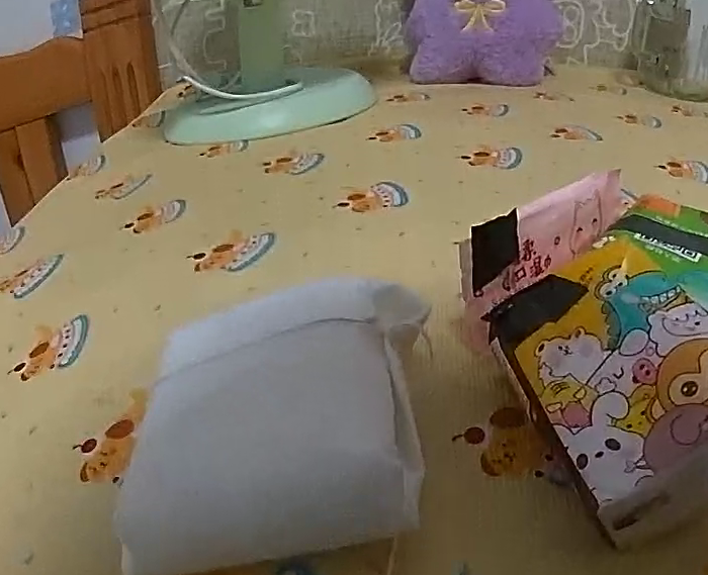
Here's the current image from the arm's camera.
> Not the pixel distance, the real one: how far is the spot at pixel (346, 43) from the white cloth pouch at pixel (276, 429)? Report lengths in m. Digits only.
0.580
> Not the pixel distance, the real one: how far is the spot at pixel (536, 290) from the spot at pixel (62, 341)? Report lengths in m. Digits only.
0.183
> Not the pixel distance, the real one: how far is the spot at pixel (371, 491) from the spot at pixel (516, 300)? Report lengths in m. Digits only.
0.072
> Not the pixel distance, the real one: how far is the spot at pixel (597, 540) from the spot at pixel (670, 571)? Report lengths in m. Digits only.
0.019
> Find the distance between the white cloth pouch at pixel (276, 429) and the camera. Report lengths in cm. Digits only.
13.6
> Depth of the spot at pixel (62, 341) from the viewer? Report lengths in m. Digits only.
0.234
